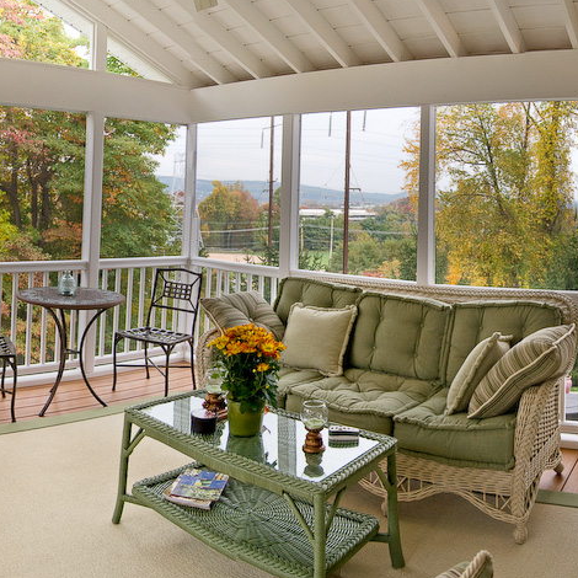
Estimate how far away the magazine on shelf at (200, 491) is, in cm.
333.4
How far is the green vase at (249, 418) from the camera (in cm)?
324.4
